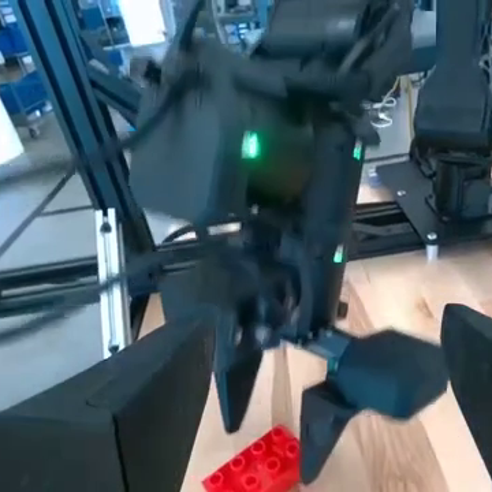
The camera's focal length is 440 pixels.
In the plane at right angles to the fingers, the tool must move to align with the red block by 0.028 metres left and 0.170 metres down.
Looking down the gripper's axis, the fingertips are behind the red block by 0.112 metres.
